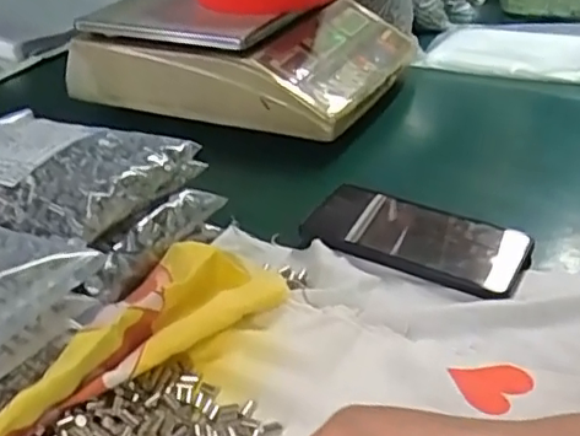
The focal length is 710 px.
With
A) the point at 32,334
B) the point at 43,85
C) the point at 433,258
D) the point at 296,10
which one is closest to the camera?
the point at 32,334

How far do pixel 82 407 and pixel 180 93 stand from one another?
39.7 cm

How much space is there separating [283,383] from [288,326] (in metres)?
0.049

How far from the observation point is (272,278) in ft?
1.601

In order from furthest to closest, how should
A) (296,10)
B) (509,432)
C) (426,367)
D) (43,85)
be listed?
(43,85) → (296,10) → (426,367) → (509,432)

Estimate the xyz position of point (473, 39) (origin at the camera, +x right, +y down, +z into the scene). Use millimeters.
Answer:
(244, -235, 931)

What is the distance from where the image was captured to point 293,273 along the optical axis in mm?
520

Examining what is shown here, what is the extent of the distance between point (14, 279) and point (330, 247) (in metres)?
0.236

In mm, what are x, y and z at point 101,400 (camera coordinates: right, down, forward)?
(-106, 102, 401)

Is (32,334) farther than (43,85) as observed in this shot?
No

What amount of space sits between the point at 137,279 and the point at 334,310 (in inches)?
5.11

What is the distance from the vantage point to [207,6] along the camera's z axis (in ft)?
2.437

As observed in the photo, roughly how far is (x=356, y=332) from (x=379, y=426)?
0.640 ft

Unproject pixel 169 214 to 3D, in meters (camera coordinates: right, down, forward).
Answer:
(-0.085, -0.003, 0.501)

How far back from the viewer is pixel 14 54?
94.8cm

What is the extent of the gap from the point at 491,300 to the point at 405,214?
0.112 metres

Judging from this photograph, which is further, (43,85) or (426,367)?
(43,85)

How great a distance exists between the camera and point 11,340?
14.67 inches

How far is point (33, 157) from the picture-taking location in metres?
0.464

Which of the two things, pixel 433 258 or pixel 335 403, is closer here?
pixel 335 403

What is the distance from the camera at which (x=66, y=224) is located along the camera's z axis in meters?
0.425

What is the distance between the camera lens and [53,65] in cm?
99.3

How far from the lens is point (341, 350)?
44.2 centimetres
